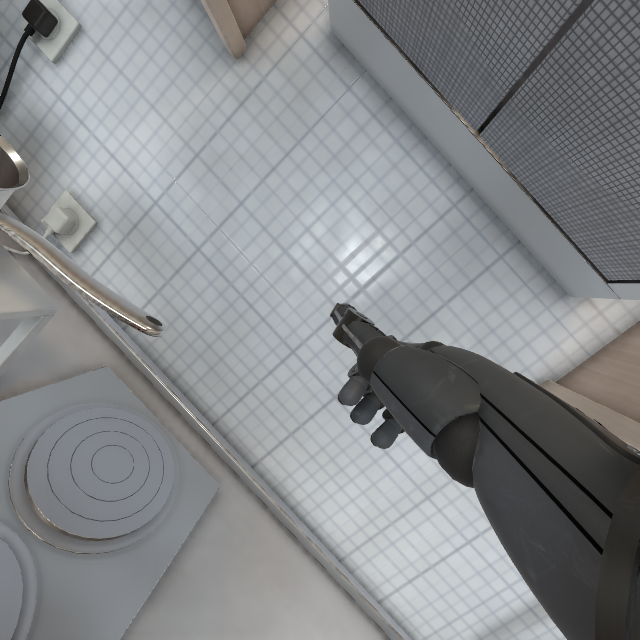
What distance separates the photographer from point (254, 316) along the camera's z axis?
0.539m

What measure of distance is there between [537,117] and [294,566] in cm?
73.5

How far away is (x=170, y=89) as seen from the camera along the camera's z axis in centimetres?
50.6

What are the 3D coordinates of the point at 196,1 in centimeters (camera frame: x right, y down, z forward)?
(-20.8, -53.7, 48.4)

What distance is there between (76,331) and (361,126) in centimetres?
60.7

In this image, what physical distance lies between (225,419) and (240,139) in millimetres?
521

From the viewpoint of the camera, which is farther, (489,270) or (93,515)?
(489,270)

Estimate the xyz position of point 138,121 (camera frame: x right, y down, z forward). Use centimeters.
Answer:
(-32.8, -35.8, 51.9)

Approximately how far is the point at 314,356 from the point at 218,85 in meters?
0.503

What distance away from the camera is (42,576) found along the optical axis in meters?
0.275

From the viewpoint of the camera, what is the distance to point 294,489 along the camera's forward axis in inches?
22.55

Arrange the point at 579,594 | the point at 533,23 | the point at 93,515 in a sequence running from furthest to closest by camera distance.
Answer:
the point at 93,515
the point at 533,23
the point at 579,594

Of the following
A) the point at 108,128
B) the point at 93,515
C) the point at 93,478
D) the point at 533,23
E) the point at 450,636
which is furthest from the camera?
the point at 450,636

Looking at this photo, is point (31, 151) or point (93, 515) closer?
point (93, 515)

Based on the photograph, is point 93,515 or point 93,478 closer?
point 93,515

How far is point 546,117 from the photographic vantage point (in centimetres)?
28.6

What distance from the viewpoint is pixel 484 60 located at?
295 mm

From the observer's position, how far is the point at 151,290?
0.555 meters

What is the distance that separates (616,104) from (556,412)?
319mm

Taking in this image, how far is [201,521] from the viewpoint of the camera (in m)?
0.440

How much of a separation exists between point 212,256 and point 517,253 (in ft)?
1.743

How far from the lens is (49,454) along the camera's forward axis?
0.341 meters

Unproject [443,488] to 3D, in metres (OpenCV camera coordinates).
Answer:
(0.232, 0.317, 0.540)
